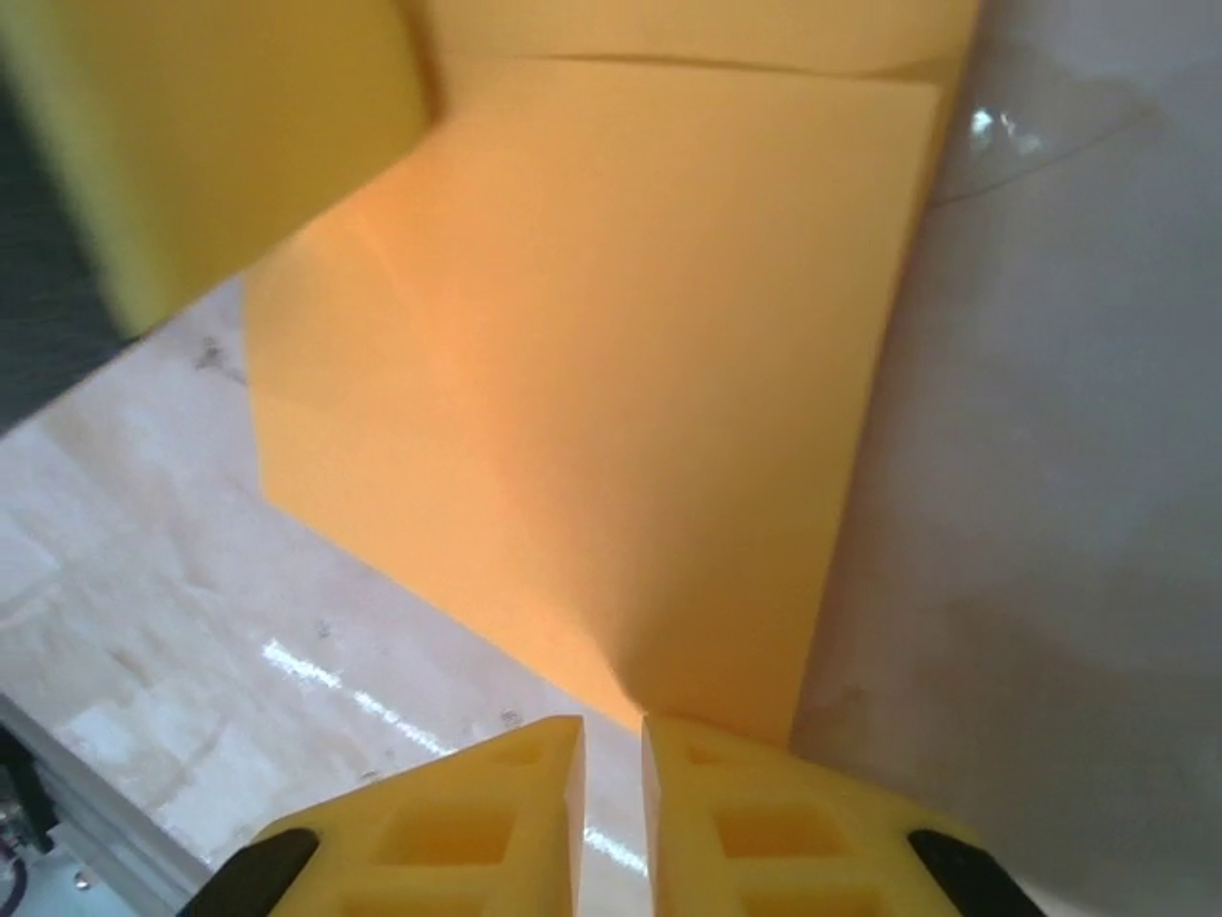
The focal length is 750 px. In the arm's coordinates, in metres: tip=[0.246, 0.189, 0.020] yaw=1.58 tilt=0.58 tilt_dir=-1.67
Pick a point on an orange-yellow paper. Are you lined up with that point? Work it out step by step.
Orange-yellow paper: pixel (562, 363)
Going straight down, the gripper lands at: (656, 705)
Error right in the image ≈ -0.013 m
Error up in the image ≈ 0.045 m
Image right, in the arm's axes = (cos(yaw), sin(yaw)) = (cos(1.58), sin(1.58)) = (-0.009, 1.000)
Image up, in the arm's axes = (-sin(yaw), cos(yaw)) = (-1.000, -0.009)
Move = error right × image right + error up × image up = -0.013 × (-0.009, 1.000) + 0.045 × (-1.000, -0.009) = (-0.045, -0.013) m
Goal = tip + move = (0.246, 0.189) + (-0.045, -0.013) = (0.201, 0.176) m
Length of the move = √((-0.045)² + (-0.013)²) = 0.047 m
Lined up (within 0.02 m)? 0.047 ≥ 0.02, so no
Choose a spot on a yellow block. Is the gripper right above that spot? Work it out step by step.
Yellow block: pixel (201, 125)
Going straight down, the gripper lands at: (656, 705)
Error right in the image ≈ -0.020 m
Error up in the image ≈ 0.070 m
Image right, in the arm's axes = (cos(yaw), sin(yaw)) = (cos(1.58), sin(1.58)) = (-0.009, 1.000)
Image up, in the arm's axes = (-sin(yaw), cos(yaw)) = (-1.000, -0.009)
Move = error right × image right + error up × image up = -0.020 × (-0.009, 1.000) + 0.070 × (-1.000, -0.009) = (-0.070, -0.021) m
Goal = tip + move = (0.246, 0.189) + (-0.070, -0.021) = (0.176, 0.168) m
Length of the move = √((-0.070)² + (-0.021)²) = 0.073 m
Lined up (within 0.02 m)? 0.073 ≥ 0.02, so no
